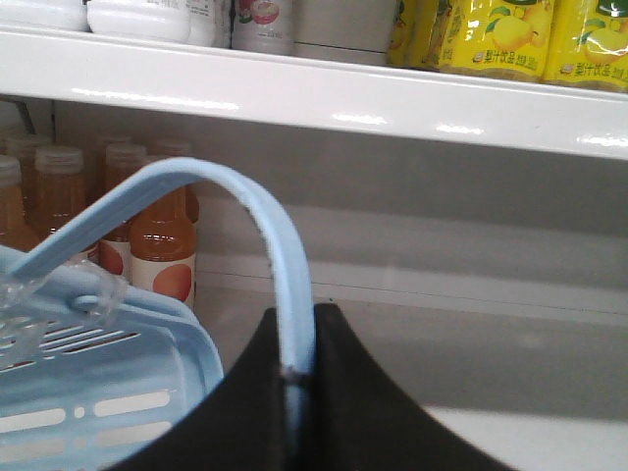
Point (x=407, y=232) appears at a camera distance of 25.2 in.
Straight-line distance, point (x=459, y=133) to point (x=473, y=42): 4.8 in.
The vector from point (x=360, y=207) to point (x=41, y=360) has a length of 17.8 in.
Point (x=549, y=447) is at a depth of 17.2 in.
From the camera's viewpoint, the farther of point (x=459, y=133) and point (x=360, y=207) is point (x=360, y=207).
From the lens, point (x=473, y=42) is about 12.9 in away.
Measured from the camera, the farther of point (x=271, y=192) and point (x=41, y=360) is point (x=271, y=192).
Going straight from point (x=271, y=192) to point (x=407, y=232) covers 7.4 in.
